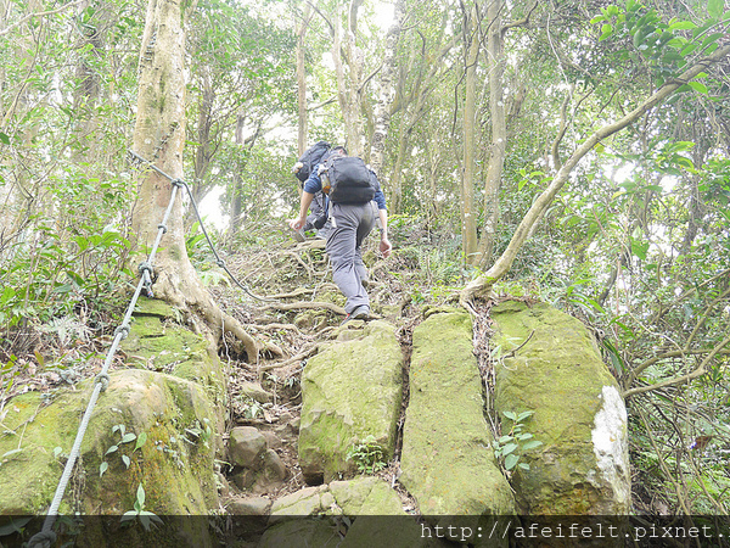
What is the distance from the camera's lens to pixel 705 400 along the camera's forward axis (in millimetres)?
3962

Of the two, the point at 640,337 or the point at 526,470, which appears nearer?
the point at 526,470

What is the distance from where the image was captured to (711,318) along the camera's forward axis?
382 cm

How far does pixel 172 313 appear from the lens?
3751mm

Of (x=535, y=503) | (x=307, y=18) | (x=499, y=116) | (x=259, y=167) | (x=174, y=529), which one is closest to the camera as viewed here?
(x=174, y=529)

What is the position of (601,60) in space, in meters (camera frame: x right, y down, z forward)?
(2.99, -2.70, 5.87)

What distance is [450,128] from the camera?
441 inches

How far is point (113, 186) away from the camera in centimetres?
333

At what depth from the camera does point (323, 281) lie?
6563 mm

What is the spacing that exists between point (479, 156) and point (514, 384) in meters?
7.62

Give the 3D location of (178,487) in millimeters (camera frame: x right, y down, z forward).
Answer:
(-933, 1069, 2381)

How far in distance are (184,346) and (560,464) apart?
2656mm

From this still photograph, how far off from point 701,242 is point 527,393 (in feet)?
7.04

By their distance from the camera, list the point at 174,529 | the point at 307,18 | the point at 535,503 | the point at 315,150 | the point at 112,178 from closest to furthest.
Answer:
the point at 174,529 < the point at 535,503 < the point at 112,178 < the point at 315,150 < the point at 307,18

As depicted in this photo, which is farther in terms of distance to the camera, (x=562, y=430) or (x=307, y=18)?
(x=307, y=18)

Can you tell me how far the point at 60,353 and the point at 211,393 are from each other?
0.98m

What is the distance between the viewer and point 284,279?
7070 millimetres

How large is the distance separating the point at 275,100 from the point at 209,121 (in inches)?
80.0

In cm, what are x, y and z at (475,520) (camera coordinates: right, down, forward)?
(57, 128, 243)

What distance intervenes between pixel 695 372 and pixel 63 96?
19.1ft

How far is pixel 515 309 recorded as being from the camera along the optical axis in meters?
4.01

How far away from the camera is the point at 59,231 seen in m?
3.33

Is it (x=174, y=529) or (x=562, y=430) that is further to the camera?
(x=562, y=430)
